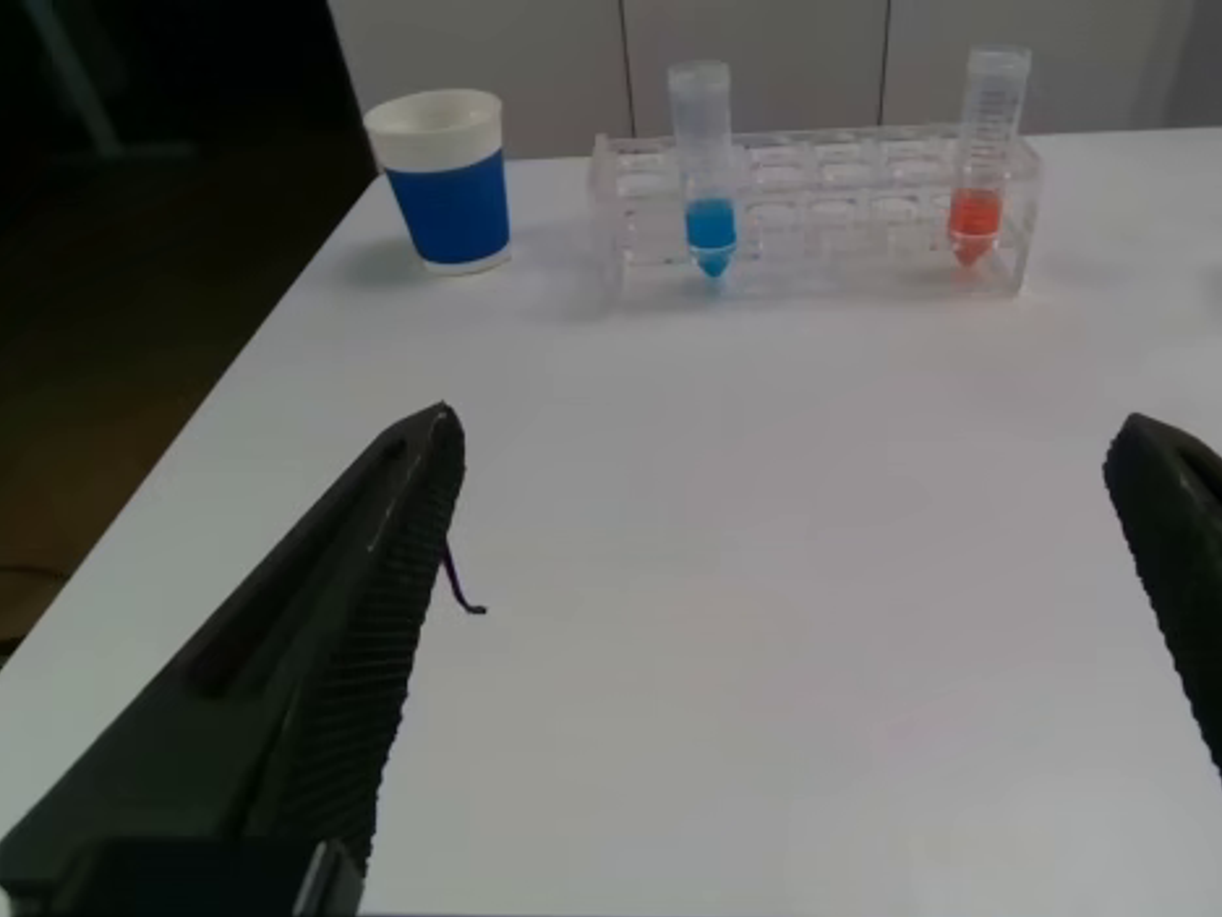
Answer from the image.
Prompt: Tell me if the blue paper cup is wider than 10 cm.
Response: nope

